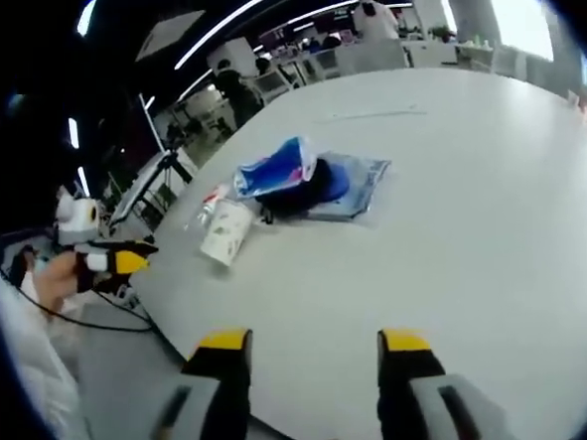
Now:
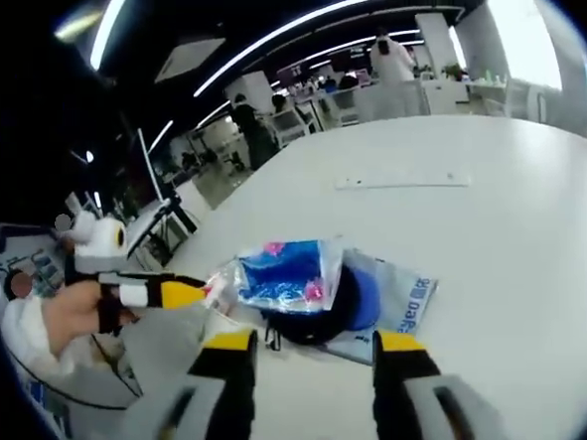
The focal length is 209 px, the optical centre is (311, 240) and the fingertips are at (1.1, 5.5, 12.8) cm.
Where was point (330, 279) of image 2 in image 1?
[308, 162]
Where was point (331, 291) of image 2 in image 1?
[309, 170]
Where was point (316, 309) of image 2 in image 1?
[298, 182]
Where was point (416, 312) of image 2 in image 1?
[373, 177]
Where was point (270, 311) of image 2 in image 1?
[263, 195]
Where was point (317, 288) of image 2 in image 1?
[299, 171]
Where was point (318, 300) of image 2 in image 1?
[299, 177]
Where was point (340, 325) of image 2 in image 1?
[317, 197]
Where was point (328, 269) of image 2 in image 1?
[306, 156]
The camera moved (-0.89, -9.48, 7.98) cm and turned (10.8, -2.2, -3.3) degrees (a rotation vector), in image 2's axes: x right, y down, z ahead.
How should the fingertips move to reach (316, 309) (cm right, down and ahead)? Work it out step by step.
Same point in image 1: (298, 182)
Lens distortion: small
With the camera's turn undone = (298, 182) rotated by (-10.8, 2.2, 3.3) degrees = (308, 222)
Shift in y = 222 - 309 = -87 px
Pixels from centre = 222 - 240 = -18 px
Depth = (focal length · move down - pixels from centre · move ahead) / shift = (209 · (-9.48) - (-18) · 7.98) / (-87) = (-1981.32 - (-143.64)) / (-87) = -1837.68 / (-87) = 21.1 cm
Right of the camera ≈ 0.5 cm
Down from the camera ≈ 7.3 cm
From the fingertips = (right, down, depth) - fingertips = (0.5, 7.3, 21.1) - (1.1, 5.5, 12.8) = (-0.6, 1.8, 8.3) cm
Between the fingers? no
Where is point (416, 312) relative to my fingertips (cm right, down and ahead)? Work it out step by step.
Same point in image 1: (373, 177)
Lens distortion: too large to triangulate
Depth ≈ 17.2 cm
Right of the camera ≈ 10.0 cm
Down from the camera ≈ 6.8 cm
From the fingertips = (right, down, depth) - fingertips = (10.0, 6.8, 17.2) - (1.1, 5.5, 12.8) = (8.9, 1.3, 4.4) cm
Between the fingers? no
